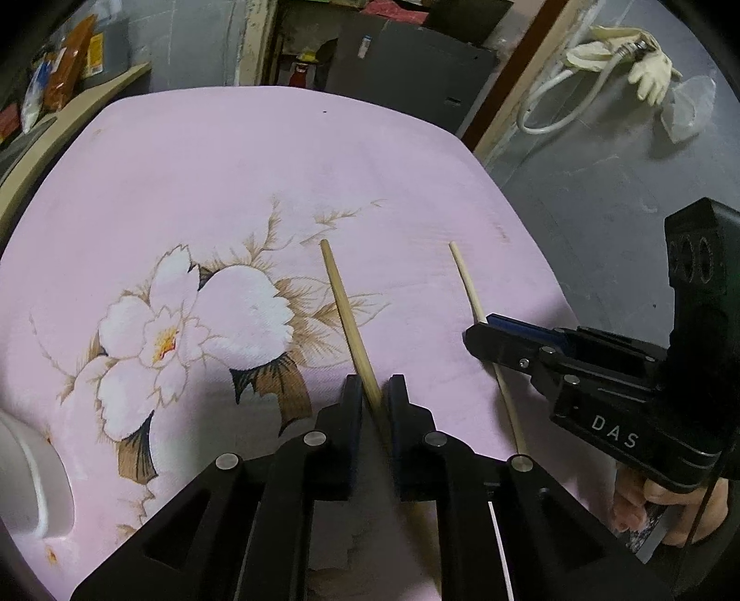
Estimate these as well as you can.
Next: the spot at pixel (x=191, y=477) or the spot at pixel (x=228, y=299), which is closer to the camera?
spot at pixel (x=191, y=477)
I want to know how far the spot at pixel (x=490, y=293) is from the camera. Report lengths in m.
0.176
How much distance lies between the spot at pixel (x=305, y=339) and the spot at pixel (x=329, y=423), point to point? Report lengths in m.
0.045
